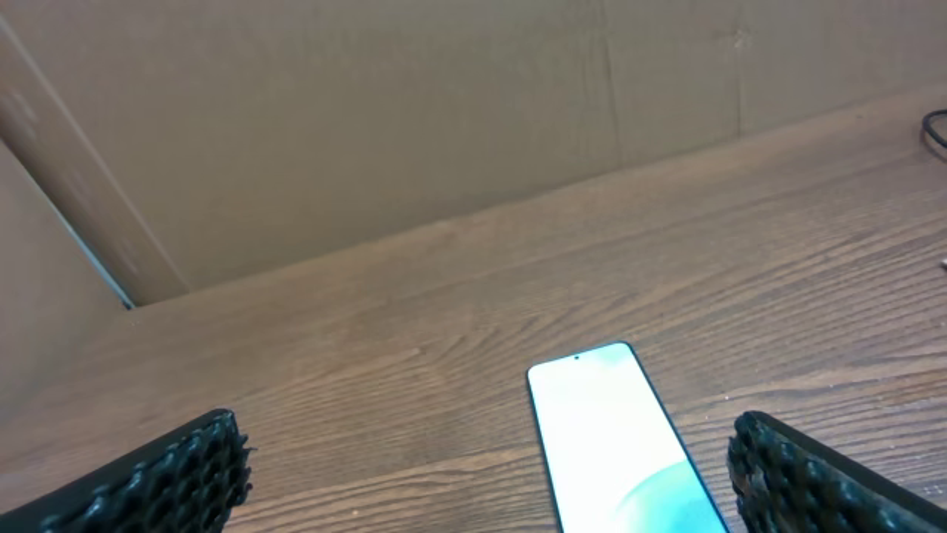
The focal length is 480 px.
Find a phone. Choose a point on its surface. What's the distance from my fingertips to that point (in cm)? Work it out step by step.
Where the fingertips would meet: at (469, 437), depth: about 9.5 cm
Phone: at (629, 489), depth: about 25.0 cm
Forward = object depth - fingertip depth = 25.0 - 9.5 = 15.5 cm
Right of the fingertips: about 8.2 cm
Down from the fingertips: about 8.2 cm
Total distance = sqrt(forward^2 + right^2 + down^2) = sqrt(15.5^2 + 8.2^2 + 8.2^2) = 19.4 cm
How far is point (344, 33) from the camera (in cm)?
54.0
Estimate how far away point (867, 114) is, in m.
0.545
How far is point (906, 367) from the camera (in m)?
0.269
